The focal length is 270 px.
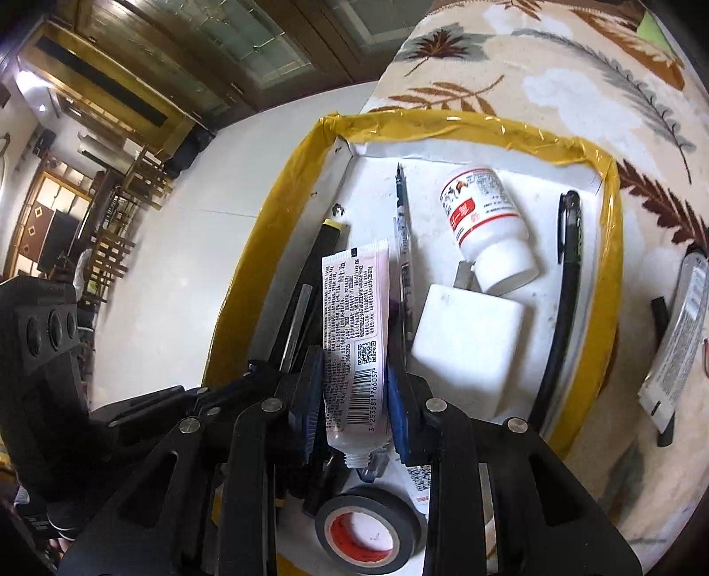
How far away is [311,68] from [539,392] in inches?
58.77

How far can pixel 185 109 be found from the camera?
1.631 meters

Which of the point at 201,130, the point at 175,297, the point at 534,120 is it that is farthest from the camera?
the point at 201,130

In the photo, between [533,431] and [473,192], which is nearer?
[533,431]

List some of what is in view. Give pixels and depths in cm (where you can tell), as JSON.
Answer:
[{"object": "black tape roll", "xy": [364, 532]}, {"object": "white pill bottle", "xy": [483, 222], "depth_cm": 10.7}, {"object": "black pen", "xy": [567, 275], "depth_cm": 10.4}, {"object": "pink-white tube", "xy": [355, 328], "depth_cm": 12.1}, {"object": "white block", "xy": [465, 346], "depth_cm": 10.5}, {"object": "grey tube", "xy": [678, 346]}]

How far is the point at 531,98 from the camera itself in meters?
0.137

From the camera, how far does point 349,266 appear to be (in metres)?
0.135

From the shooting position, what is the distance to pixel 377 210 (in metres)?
0.173

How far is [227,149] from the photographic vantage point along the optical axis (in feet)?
5.073

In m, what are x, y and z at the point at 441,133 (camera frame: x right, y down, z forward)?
(0.052, -0.090, 0.133)

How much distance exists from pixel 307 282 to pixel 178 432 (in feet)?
0.385

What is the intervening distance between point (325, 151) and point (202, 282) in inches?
46.16

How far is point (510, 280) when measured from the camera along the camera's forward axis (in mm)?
104

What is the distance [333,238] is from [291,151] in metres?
1.099

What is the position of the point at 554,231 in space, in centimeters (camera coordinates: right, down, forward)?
(11.0, -3.2, 11.7)

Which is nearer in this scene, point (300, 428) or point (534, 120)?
point (300, 428)

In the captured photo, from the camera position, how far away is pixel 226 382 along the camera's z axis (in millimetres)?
164

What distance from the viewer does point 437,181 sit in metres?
0.159
